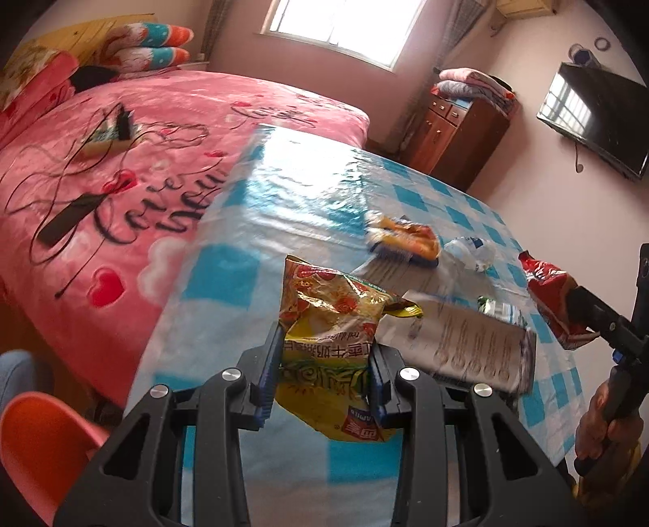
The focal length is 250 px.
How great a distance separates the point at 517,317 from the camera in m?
0.194

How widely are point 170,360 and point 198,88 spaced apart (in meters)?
1.227

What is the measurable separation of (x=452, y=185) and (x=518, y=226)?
65.0 cm

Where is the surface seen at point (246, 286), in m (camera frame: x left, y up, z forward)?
(0.054, -0.016, 0.175)

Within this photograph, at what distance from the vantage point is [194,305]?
0.503 feet

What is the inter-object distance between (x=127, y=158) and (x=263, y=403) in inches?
22.70

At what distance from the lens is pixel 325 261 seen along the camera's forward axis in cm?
21.7

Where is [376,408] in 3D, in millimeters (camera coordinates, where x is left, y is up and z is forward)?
(-19, -49, 73)

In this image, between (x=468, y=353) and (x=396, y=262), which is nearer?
(x=468, y=353)

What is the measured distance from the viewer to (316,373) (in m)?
0.094

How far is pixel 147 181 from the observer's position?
35.7 cm

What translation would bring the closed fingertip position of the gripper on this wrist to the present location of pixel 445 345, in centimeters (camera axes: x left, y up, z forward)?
(-8.7, -2.2, 2.1)

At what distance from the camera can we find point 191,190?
0.369m

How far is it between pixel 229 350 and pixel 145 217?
11.42 inches

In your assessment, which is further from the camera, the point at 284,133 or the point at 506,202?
the point at 506,202

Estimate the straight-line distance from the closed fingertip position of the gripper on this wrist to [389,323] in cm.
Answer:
5.8

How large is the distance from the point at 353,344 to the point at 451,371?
9.6 centimetres

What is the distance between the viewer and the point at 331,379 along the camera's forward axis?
92mm

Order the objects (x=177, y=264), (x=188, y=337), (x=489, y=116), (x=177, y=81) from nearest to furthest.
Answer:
1. (x=188, y=337)
2. (x=177, y=264)
3. (x=177, y=81)
4. (x=489, y=116)

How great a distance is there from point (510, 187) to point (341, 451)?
4.802ft

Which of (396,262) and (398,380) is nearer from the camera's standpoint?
(398,380)

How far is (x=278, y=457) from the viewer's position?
0.345 feet

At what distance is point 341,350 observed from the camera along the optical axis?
9.3 centimetres

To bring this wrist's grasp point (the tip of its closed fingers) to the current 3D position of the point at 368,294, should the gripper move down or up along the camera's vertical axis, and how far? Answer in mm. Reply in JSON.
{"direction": "up", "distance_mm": 21}

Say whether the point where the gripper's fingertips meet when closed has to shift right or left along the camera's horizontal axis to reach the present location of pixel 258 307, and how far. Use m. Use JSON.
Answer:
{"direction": "left", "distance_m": 0.043}

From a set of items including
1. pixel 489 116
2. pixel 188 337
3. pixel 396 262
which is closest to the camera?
pixel 188 337

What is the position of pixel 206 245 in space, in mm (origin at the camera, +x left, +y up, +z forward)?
(96, 16, 194)
